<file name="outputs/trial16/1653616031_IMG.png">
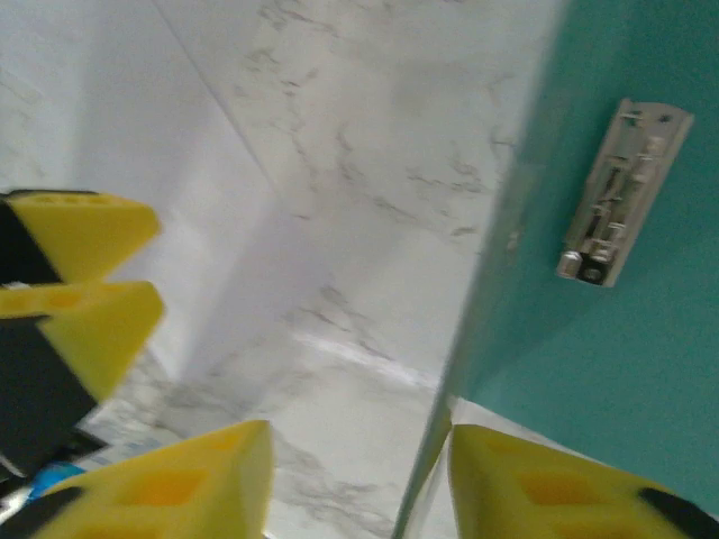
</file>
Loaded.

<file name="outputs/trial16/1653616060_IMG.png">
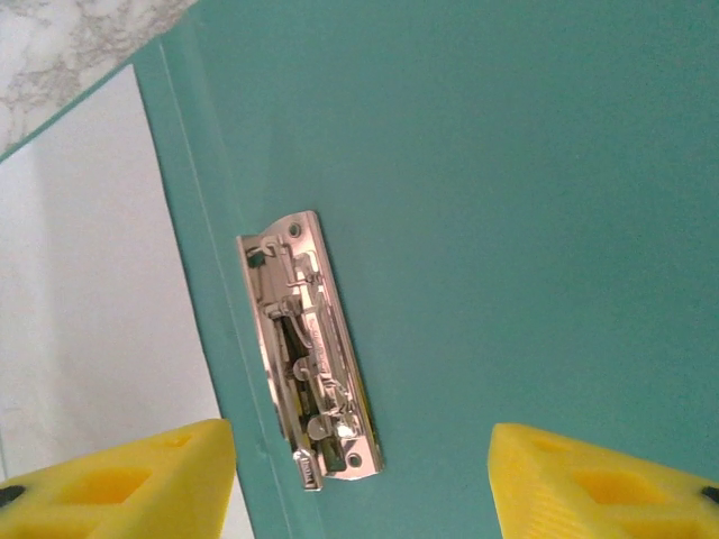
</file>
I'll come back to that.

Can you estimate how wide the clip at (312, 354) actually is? From the image, the width of the clip at (312, 354) is estimated at 33 millimetres.
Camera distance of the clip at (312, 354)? In this image, the depth of the clip at (312, 354) is roughly 159 millimetres.
